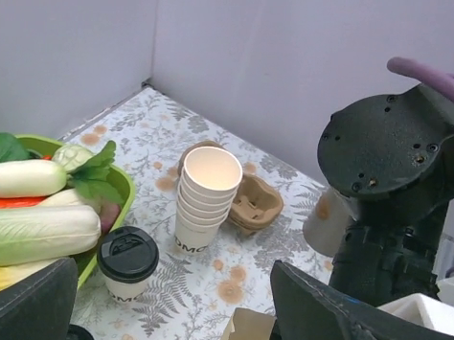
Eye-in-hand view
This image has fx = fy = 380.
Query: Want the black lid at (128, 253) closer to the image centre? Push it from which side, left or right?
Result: left
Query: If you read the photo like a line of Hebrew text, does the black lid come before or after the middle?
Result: after
